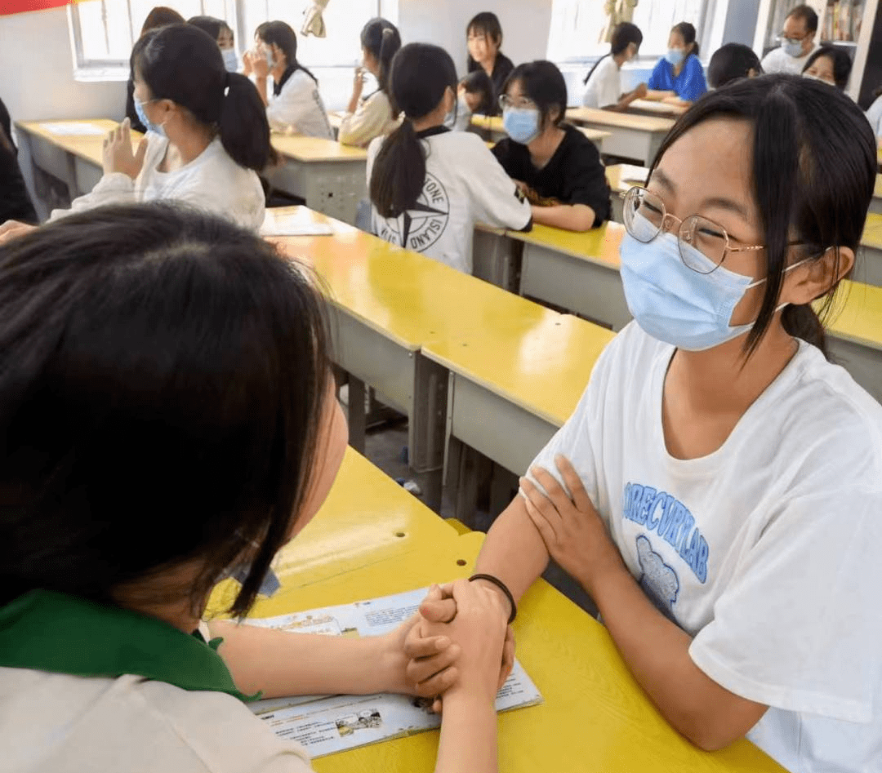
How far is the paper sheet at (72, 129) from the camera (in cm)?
494.5
